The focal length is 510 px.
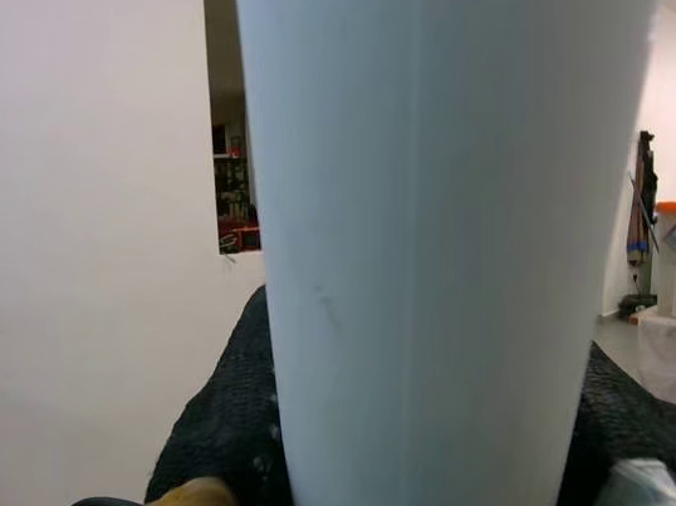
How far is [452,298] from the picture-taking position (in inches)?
2.31

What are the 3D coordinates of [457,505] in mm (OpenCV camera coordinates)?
(16, 33, 67)

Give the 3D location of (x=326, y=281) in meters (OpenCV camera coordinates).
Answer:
(-0.001, 0.003, 0.061)

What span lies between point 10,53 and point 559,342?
0.967m

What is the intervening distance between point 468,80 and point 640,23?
2.0 cm

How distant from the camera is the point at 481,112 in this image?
0.175ft

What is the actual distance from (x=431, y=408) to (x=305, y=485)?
0.066 ft

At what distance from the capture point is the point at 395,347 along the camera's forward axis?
0.061 metres

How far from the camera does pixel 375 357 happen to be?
0.202 ft

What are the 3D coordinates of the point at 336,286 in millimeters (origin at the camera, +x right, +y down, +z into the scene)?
(0, 4, 60)

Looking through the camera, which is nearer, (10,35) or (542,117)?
(542,117)

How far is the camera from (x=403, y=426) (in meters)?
0.063

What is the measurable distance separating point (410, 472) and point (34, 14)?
3.208ft

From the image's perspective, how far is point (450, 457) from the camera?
0.064 metres

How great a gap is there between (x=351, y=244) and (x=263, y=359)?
2.4cm

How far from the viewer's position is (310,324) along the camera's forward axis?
64mm

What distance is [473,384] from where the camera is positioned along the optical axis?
6.2 centimetres

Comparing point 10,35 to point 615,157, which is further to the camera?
point 10,35

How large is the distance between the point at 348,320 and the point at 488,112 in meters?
0.028

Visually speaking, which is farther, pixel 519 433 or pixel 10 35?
pixel 10 35

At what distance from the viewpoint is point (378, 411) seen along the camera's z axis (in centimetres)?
6.3
